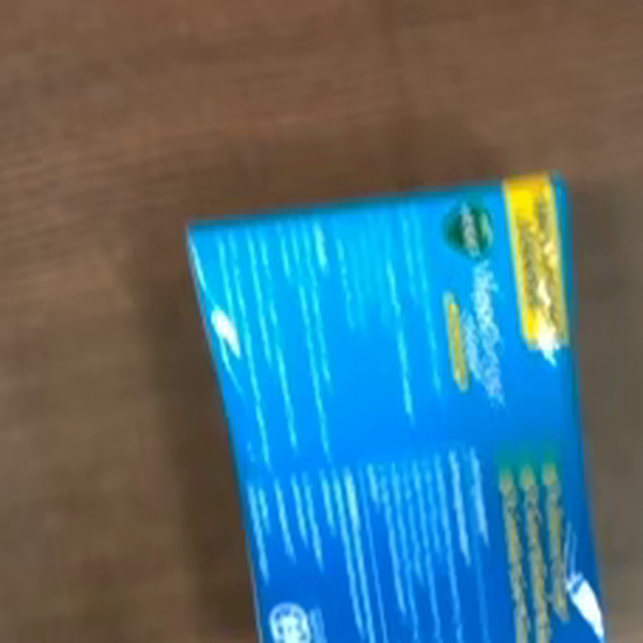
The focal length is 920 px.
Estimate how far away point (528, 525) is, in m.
0.205
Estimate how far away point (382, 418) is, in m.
0.198
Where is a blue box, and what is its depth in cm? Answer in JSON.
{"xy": [387, 300], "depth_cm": 19.5}
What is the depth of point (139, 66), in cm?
21.0
